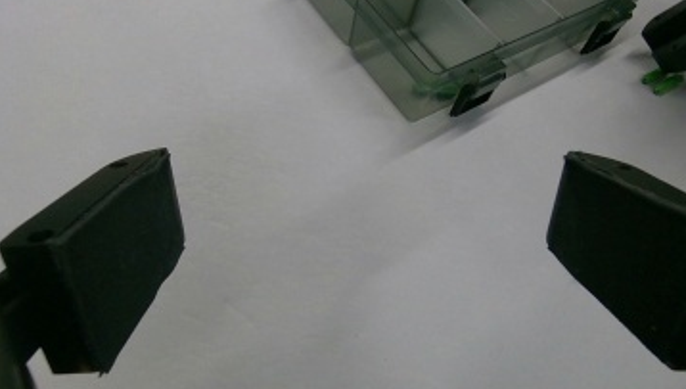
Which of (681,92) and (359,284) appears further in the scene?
(681,92)

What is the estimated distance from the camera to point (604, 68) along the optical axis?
11.11 inches

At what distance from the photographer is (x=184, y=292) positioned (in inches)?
6.85

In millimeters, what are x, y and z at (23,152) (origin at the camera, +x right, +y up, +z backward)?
(-149, 20, -192)

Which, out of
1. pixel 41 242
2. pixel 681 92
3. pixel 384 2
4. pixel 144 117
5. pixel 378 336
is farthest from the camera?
pixel 681 92

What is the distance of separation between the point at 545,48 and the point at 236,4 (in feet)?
0.621

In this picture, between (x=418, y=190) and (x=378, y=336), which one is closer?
(x=378, y=336)

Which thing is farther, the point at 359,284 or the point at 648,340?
the point at 359,284

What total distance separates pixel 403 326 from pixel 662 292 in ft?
0.399

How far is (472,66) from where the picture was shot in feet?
0.692

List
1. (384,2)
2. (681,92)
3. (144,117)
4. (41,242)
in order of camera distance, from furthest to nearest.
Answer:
(681,92) > (384,2) > (144,117) > (41,242)

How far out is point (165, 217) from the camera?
0.285ft

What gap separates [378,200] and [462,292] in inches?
2.34

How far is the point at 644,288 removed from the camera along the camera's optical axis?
0.240 ft

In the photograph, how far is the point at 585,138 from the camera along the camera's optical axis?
24.9cm

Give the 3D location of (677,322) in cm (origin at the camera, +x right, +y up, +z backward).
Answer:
(5.4, -2.1, -6.7)

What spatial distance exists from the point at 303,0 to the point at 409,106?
4.17 inches

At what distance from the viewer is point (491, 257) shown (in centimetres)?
20.3

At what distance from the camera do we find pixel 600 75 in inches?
10.93

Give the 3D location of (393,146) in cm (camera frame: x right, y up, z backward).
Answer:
(2.7, 2.6, -22.6)

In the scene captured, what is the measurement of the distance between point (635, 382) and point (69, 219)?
227 mm

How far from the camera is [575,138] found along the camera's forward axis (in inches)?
9.75

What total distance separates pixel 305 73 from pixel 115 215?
186 millimetres
